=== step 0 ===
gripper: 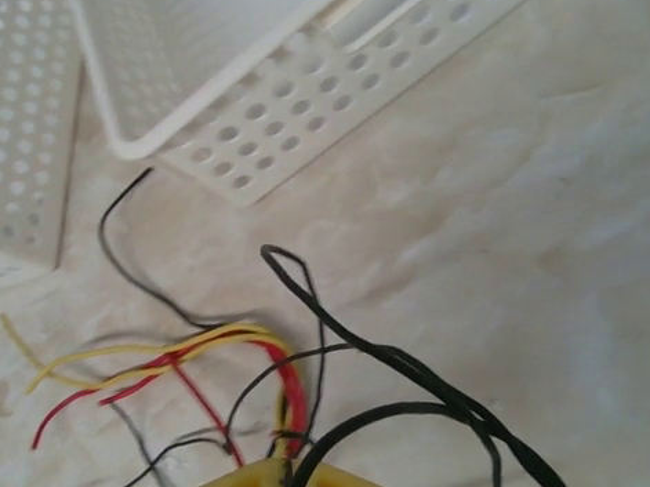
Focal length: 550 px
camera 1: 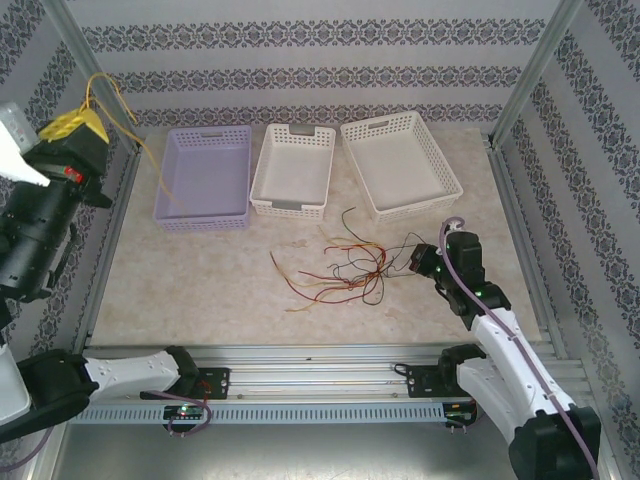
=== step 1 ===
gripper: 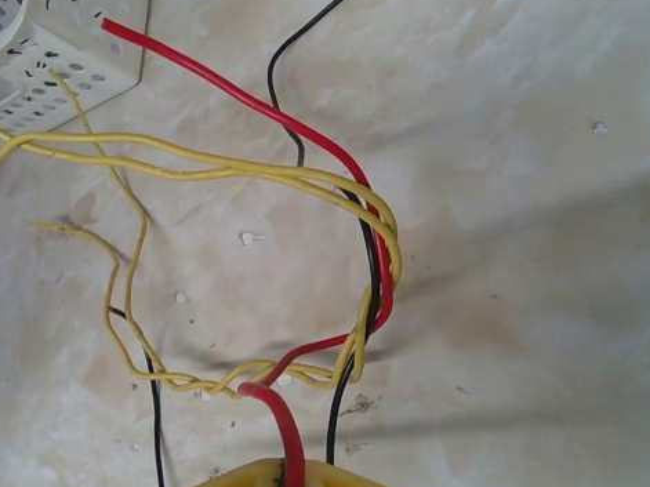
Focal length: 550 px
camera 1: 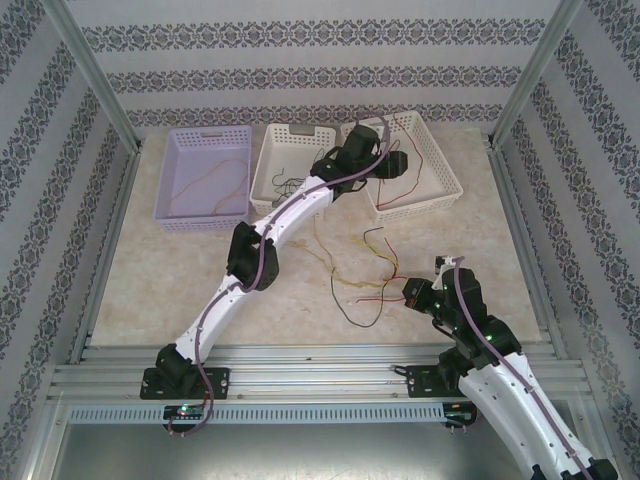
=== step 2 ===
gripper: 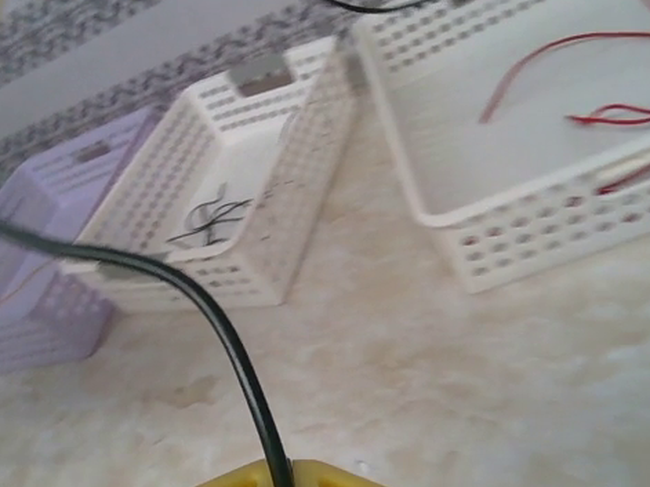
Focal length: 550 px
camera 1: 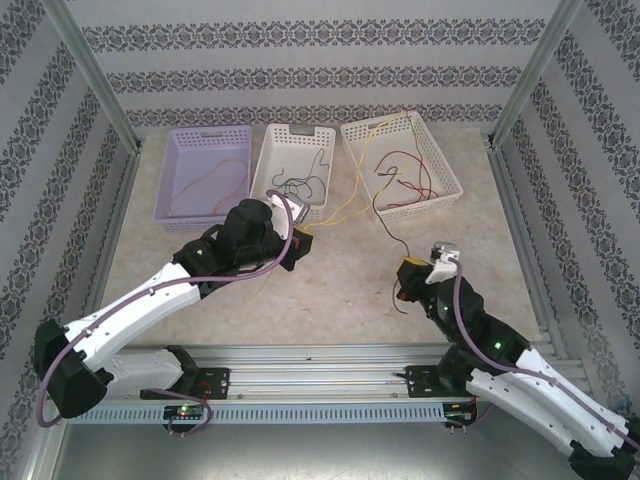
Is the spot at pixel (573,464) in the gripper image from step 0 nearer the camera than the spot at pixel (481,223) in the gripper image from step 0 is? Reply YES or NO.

YES

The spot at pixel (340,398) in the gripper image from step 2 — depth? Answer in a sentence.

The estimated depth of the spot at pixel (340,398) in the gripper image from step 2 from the camera is 0.35 m.

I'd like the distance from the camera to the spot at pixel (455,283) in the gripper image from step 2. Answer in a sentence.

The camera is separated from the spot at pixel (455,283) in the gripper image from step 2 by 0.38 m.

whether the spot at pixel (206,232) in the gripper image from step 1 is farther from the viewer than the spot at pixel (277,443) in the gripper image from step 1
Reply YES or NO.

YES

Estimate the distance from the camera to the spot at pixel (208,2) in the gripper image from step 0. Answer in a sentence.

The z-distance from the camera to the spot at pixel (208,2) in the gripper image from step 0 is 0.35 m.

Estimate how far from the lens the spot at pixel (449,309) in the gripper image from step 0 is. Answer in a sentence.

The photo places the spot at pixel (449,309) in the gripper image from step 0 at a depth of 0.22 m.

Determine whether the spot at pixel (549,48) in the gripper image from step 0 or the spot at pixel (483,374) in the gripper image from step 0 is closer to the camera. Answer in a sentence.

Depth-wise, of the spot at pixel (549,48) in the gripper image from step 0 and the spot at pixel (483,374) in the gripper image from step 0, the nearer is the spot at pixel (483,374) in the gripper image from step 0.

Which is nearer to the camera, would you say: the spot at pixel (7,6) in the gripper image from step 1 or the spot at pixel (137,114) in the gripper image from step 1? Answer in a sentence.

Of the spot at pixel (7,6) in the gripper image from step 1 and the spot at pixel (137,114) in the gripper image from step 1, the lower depth value goes to the spot at pixel (137,114) in the gripper image from step 1.

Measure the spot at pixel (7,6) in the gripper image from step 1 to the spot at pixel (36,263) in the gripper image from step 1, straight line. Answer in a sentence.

A straight line from the spot at pixel (7,6) in the gripper image from step 1 to the spot at pixel (36,263) in the gripper image from step 1 would be 0.26 m long.

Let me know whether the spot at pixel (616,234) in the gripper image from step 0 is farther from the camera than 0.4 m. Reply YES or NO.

NO

